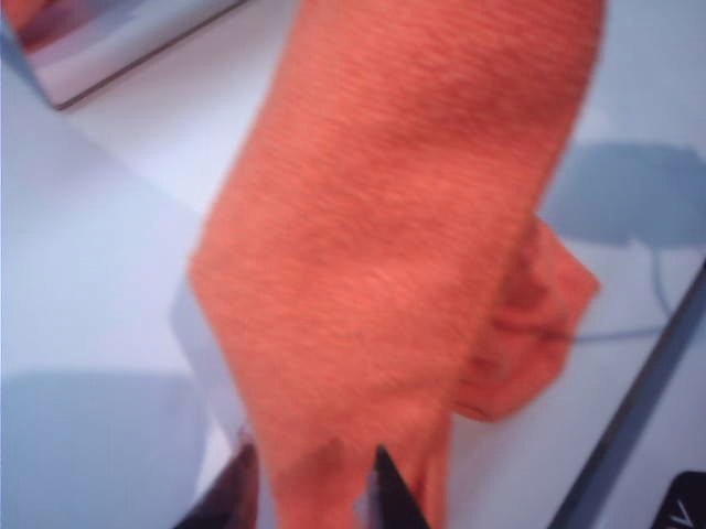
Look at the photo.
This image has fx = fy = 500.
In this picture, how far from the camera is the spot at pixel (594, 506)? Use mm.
237 mm
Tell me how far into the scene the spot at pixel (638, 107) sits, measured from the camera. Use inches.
14.3 in
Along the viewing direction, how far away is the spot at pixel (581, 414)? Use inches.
10.0 in
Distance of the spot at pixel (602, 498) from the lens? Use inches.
9.5 in
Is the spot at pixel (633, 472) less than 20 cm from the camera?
no
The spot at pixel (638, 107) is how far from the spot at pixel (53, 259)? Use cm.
37.7 cm
